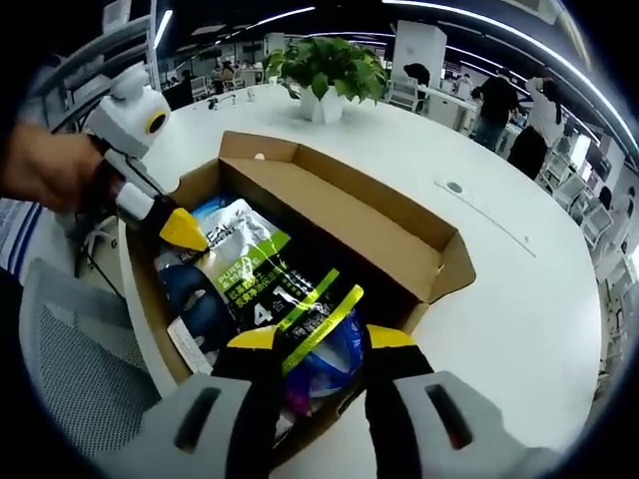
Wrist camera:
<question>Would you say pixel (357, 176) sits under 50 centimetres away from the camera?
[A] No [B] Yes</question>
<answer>B</answer>
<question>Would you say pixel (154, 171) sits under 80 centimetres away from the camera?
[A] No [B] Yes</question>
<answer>B</answer>
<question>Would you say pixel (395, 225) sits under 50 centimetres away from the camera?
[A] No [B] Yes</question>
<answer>B</answer>
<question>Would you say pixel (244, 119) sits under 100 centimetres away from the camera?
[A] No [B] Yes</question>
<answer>B</answer>
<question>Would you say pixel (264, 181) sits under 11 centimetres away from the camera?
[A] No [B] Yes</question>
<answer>A</answer>
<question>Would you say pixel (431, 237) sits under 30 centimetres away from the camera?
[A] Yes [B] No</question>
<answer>A</answer>
